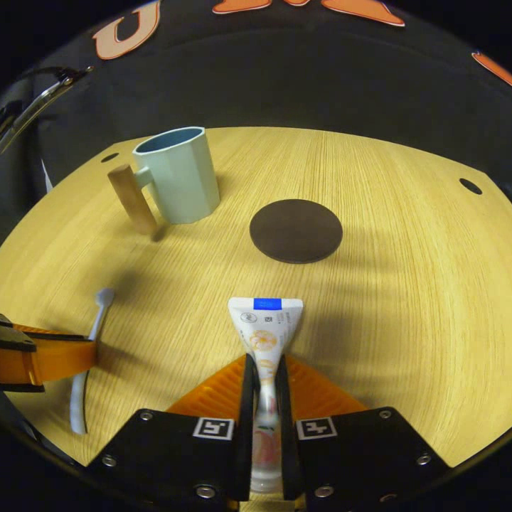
Depth estimate for the dark round coaster at column 296, row 230, please. Roughly is fine. Write numbers in words.
Answer:
Twenty centimetres.
how wide the dark round coaster at column 296, row 230 is? Roughly is fine. Write numbers in words.
Answer:
Nine centimetres.
I need to know which of the white toothpaste tube at column 266, row 323 and the cup at column 178, row 174 is farther from the camera.
Answer:
The cup.
Any idea how far the dark round coaster at column 296, row 230 is from the white toothpaste tube at column 266, row 323? Roughly is fine. Write numbers in words.
Answer:
Eleven centimetres.
